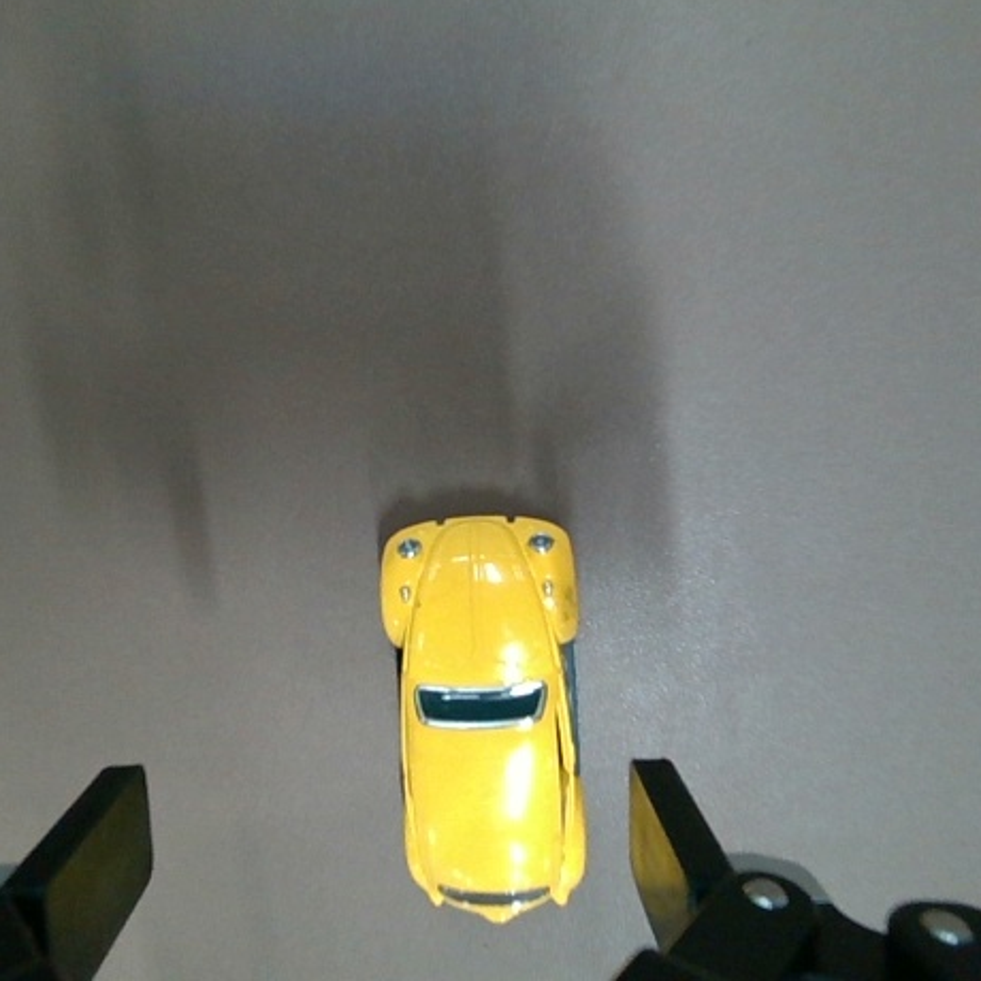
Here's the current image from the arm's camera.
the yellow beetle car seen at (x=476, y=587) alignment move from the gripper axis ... right 17 mm / up 33 mm
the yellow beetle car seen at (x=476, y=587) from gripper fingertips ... 42 mm
